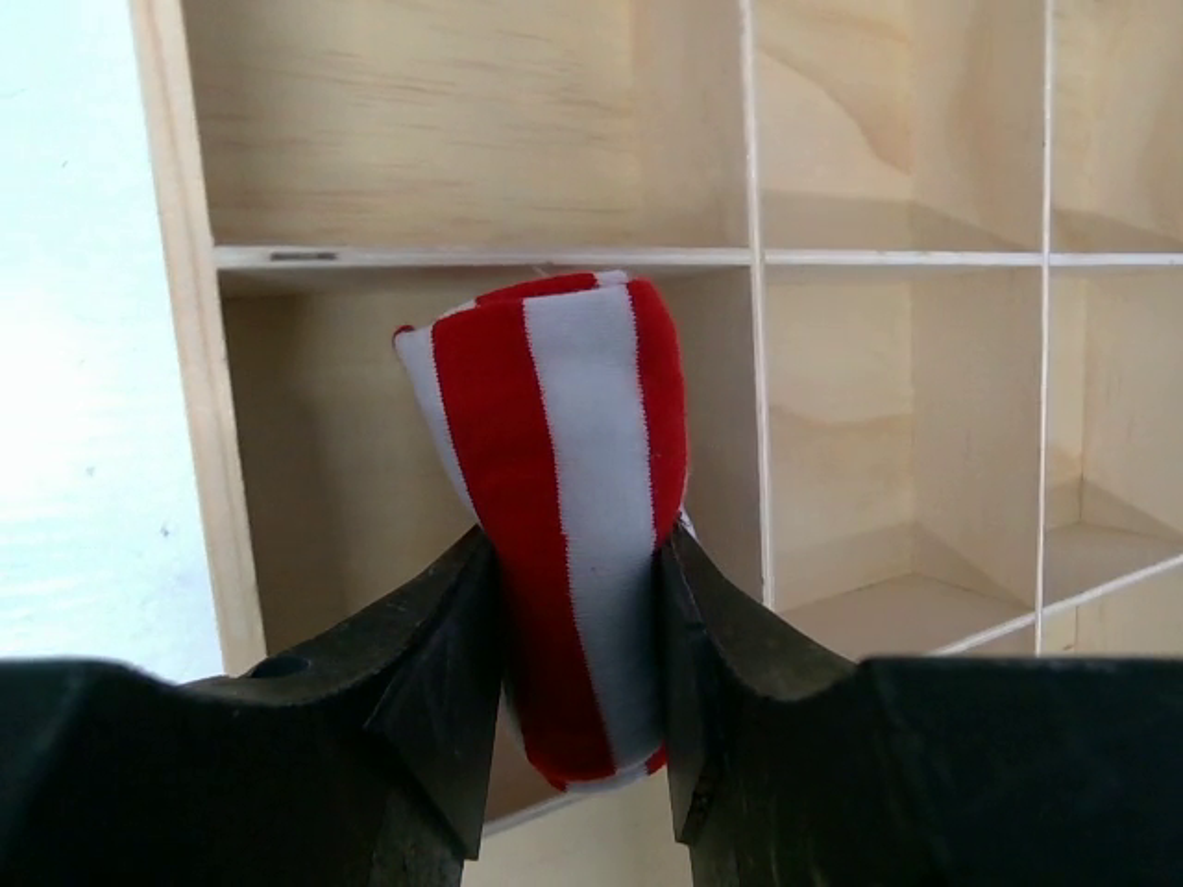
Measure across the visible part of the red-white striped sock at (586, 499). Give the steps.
Physical size ~ 8.1 cm
Opposite edges: (518, 285), (663, 740)
Size in the image = sqrt((663 - 518)**2 + (740 - 285)**2) = 478 px
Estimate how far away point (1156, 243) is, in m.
0.28
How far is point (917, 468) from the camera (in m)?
0.26
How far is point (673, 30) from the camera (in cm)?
17.5
